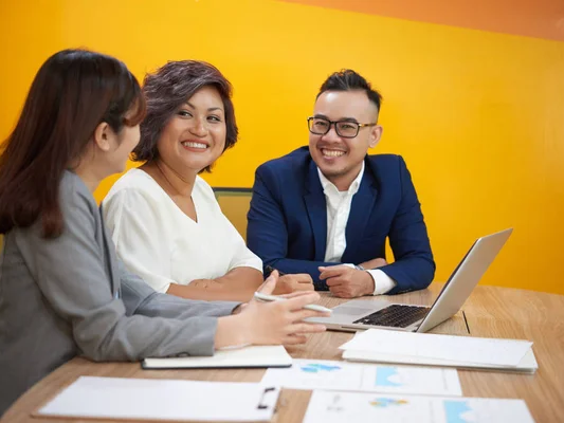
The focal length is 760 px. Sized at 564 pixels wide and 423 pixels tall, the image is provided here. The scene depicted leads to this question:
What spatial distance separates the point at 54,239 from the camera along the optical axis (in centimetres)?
139

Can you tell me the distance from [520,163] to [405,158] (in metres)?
0.65

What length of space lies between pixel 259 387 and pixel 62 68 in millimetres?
726

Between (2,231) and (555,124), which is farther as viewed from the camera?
(555,124)

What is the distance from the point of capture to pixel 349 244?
2.95 meters

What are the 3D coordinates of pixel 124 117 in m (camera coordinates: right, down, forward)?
(-0.32, -0.19, 1.54)

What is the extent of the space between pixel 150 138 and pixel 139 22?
179 centimetres

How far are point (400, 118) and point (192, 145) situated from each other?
6.74ft

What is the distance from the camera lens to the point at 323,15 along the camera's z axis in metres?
4.00

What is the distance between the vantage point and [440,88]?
413 cm

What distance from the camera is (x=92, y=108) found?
4.83ft

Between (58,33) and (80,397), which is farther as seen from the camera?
(58,33)

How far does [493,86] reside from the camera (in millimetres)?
4154

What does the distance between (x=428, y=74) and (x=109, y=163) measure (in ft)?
9.49

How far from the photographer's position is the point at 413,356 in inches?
57.9

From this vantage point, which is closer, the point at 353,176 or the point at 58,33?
the point at 353,176

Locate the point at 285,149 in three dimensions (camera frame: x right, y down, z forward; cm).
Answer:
(2, -33, 403)

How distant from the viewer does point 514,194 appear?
13.8ft

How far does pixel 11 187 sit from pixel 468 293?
1209 millimetres

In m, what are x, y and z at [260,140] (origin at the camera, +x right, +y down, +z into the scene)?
(-0.11, -0.38, 4.00)

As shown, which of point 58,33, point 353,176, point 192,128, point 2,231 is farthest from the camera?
point 58,33

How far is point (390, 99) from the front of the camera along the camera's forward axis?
13.5 ft

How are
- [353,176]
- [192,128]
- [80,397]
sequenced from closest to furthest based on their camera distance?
1. [80,397]
2. [192,128]
3. [353,176]
